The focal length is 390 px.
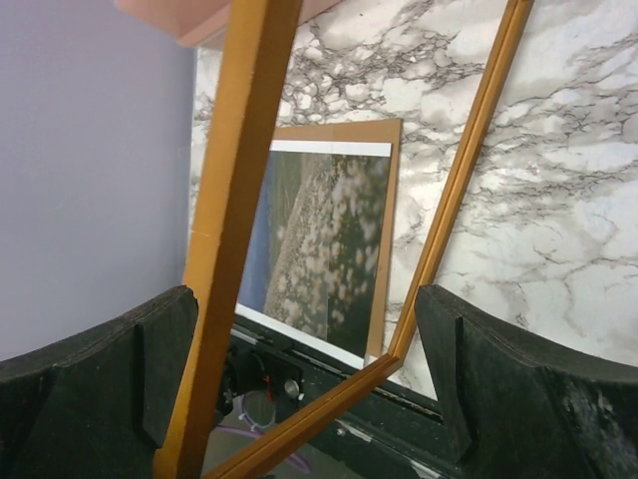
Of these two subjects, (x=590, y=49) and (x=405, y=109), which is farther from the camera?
(x=405, y=109)

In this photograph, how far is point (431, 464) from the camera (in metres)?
0.473

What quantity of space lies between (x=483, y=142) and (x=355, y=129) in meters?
0.168

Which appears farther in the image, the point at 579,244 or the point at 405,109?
the point at 405,109

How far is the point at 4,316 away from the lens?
623mm

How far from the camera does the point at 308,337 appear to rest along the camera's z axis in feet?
1.923

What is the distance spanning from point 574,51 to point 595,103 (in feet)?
0.175

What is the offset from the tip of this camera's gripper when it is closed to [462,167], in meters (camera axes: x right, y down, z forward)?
(0.156, -0.099, 0.267)

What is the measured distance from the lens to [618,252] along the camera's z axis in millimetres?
346

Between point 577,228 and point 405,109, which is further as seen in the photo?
point 405,109

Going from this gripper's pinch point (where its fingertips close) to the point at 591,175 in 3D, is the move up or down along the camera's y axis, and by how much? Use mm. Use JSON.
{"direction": "up", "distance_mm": 81}

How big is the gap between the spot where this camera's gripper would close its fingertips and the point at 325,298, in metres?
0.416

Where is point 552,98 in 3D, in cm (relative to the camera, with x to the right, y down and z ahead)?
(22.2, -13.7, 37.2)

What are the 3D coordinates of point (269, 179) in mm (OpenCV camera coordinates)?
(-83, -99, 622)

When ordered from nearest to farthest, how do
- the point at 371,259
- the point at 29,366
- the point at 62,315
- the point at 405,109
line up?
the point at 29,366
the point at 405,109
the point at 371,259
the point at 62,315

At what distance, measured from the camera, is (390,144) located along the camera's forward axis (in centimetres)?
47.9

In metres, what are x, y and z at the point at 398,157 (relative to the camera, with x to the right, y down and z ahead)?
(0.093, -0.103, 0.477)

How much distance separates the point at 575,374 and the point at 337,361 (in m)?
0.519

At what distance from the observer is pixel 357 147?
514 millimetres

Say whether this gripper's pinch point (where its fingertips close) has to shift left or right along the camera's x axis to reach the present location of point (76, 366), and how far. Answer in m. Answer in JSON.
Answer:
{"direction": "left", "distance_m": 0.042}

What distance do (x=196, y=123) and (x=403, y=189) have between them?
46.2 cm

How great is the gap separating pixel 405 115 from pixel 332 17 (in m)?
0.187

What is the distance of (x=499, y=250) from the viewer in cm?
41.0

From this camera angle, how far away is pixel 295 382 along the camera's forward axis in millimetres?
608

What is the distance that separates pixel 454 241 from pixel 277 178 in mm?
293

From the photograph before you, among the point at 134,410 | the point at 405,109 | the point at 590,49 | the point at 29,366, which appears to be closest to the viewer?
the point at 29,366

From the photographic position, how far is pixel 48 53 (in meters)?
0.611
